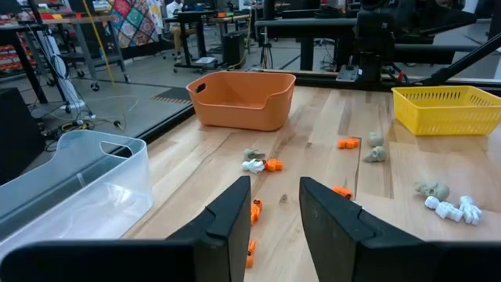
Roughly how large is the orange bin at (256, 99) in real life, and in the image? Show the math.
Physical size: about 19.1 cm
Opposite edges: (191, 98), (291, 102)
Size in the image = sqrt((291 - 191)^2 + (102 - 98)^2) = 100 px
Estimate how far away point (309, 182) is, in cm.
9.8
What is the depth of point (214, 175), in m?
0.37
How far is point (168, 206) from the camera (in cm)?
31.9
